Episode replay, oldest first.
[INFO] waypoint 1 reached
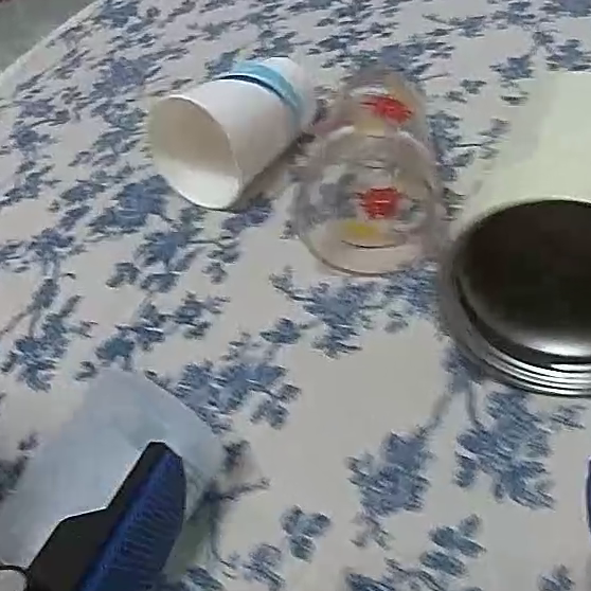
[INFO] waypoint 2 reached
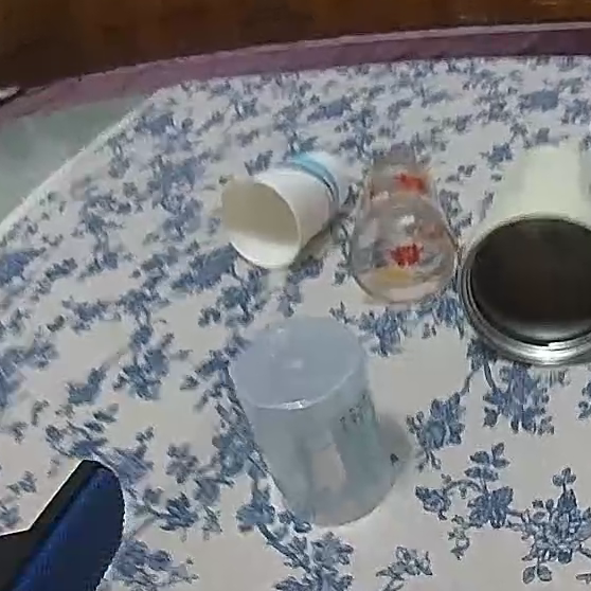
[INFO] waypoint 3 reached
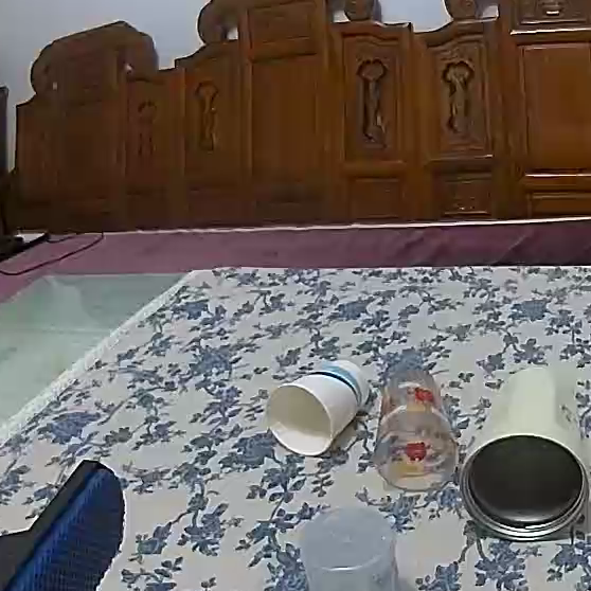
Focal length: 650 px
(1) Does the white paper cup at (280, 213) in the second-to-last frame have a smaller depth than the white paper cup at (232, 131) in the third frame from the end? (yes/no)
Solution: No.
